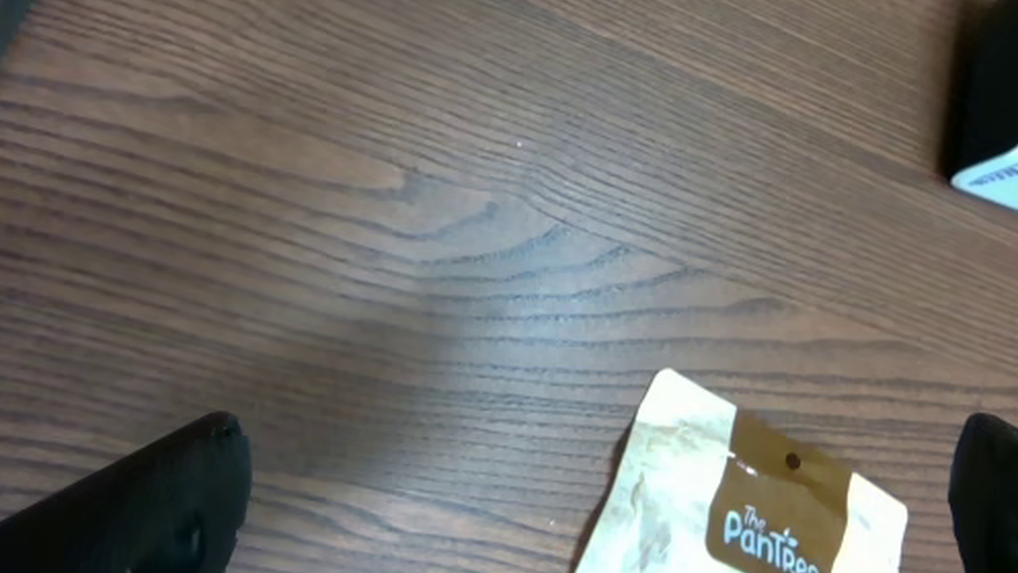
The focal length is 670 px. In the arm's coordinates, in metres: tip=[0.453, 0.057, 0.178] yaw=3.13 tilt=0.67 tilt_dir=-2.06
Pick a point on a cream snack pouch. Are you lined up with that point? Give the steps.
Cream snack pouch: at (733, 508)
Going straight down, the gripper lands at: (427, 353)
Gap right in the image ≈ 0.130 m
Gap up in the image ≈ -0.067 m
Image right, in the arm's axes = (cos(yaw), sin(yaw)) = (cos(3.13), sin(3.13)) = (-1.000, 0.012)
Image up, in the arm's axes = (-sin(yaw), cos(yaw)) = (-0.012, -1.000)
Move = gap right · image right + gap up · image up = 0.130 · (-1.000, 0.012) + (-0.067) · (-0.012, -1.000) = (-0.129, 0.069) m
Target = tip + move = (0.453, 0.057) + (-0.129, 0.069) = (0.324, 0.126) m
Length of the move = √((-0.129)² + 0.069²) = 0.146 m
Lined up (within 0.02 m)? 0.146 ≥ 0.02, so no
